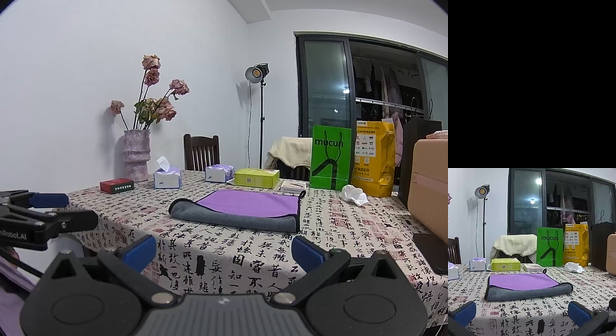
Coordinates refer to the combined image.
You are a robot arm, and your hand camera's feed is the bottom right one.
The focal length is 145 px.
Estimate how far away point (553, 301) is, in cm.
41.0
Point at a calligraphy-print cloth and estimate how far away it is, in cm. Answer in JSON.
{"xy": [523, 323], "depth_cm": 33.1}
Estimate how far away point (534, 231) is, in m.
2.485
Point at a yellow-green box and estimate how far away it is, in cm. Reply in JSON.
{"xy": [506, 264], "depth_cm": 82.2}
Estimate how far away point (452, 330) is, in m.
0.068
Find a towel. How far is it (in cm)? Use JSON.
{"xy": [523, 286], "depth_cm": 55.1}
